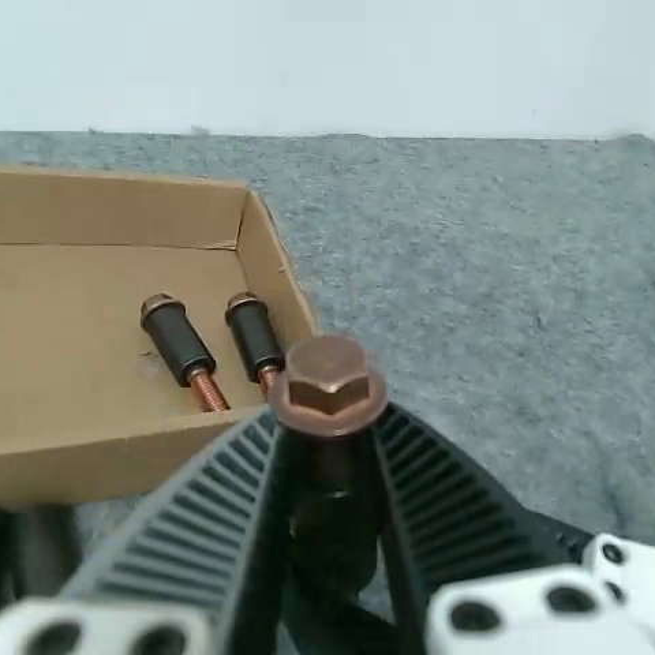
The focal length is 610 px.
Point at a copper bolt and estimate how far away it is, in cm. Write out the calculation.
Pixel: (325, 385)
Edges: (279, 422), (367, 359)
Apparent size = √((367 - 279)² + (422 - 359)²) = 108 px
True size ≈ 1.9 cm
Distance from the camera = focal length × true size / apparent size = 610 × 1.9 / 108 = 10.7 cm
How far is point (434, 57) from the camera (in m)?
0.492
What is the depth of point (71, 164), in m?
0.383
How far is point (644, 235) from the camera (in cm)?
52.2
